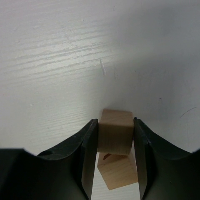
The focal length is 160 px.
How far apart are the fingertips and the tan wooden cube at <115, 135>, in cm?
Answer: 1.8 cm.
